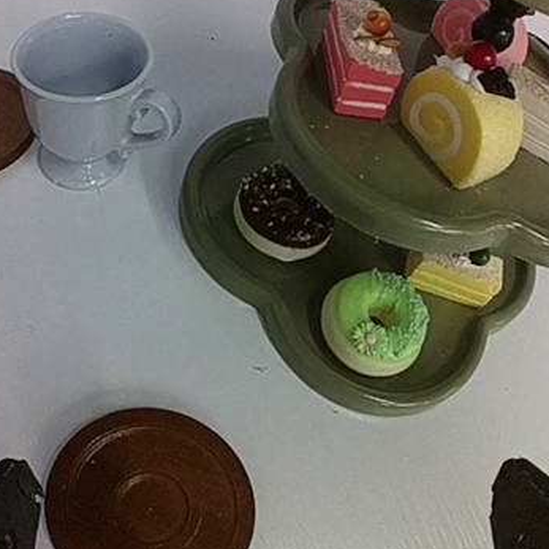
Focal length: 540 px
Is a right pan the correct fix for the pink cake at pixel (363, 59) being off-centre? Yes.
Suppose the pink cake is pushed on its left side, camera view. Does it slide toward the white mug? No.
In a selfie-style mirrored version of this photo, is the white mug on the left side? No.
